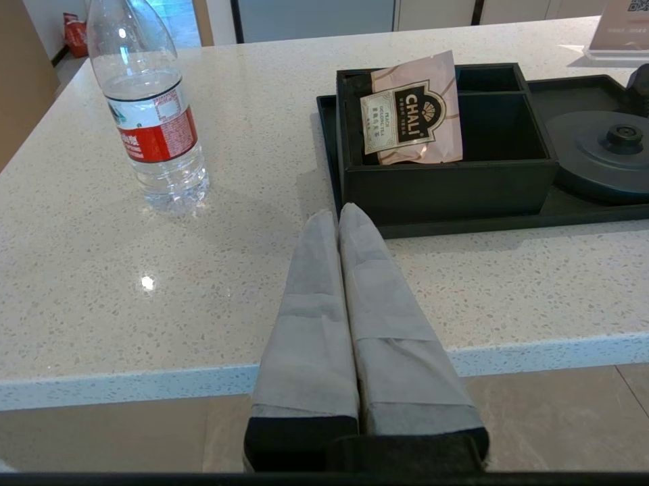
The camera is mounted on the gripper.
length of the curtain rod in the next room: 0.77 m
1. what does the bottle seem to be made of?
clear plastic
2. Can you tell how far the pink tea sachet at (410, 109) is from the camera? A rough figure will do. Don't use digits.
thirty-six centimetres
3. What's the z-distance of the spot at (424, 147) from the camera? A rough figure will do. Don't use digits.
thirty-five centimetres
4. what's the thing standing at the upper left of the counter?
a clear bottle with a red label
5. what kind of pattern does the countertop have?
it's a pale surface covered in small speckles.
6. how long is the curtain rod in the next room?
the curtain rod in the next room is 0.77 m long.
